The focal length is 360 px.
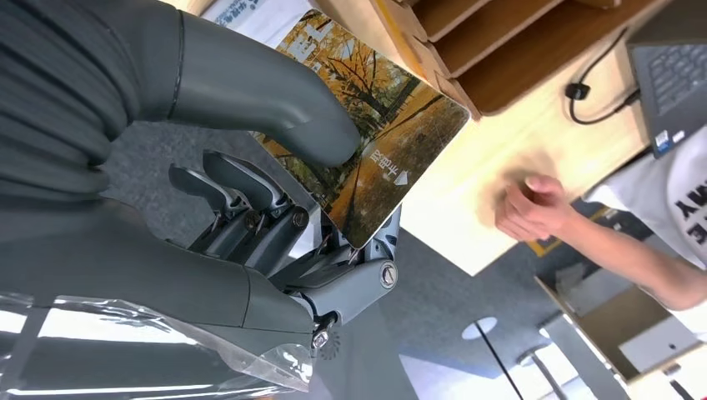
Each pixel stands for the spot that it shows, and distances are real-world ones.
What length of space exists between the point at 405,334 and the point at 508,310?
863mm

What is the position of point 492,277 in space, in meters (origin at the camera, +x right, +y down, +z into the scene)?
(0.896, 0.469, 2.303)

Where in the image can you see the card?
[378,159]

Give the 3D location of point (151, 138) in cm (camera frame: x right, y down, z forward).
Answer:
(-59.2, -19.3, 105.0)

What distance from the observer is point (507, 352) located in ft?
10.546

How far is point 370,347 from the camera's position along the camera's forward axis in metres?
1.041

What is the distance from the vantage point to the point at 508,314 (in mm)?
2732

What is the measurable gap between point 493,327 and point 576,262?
30.82 inches

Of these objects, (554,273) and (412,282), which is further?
(554,273)

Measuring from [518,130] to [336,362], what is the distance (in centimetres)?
85.2

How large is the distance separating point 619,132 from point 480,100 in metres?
0.386

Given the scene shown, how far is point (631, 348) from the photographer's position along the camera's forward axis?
1.963 metres

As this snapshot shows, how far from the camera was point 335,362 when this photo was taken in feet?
3.413

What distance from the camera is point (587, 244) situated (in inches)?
19.42

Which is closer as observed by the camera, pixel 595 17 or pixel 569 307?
pixel 595 17

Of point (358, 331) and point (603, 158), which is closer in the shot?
point (603, 158)

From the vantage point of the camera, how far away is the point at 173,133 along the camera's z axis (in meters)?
1.059

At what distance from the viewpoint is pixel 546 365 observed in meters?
3.521
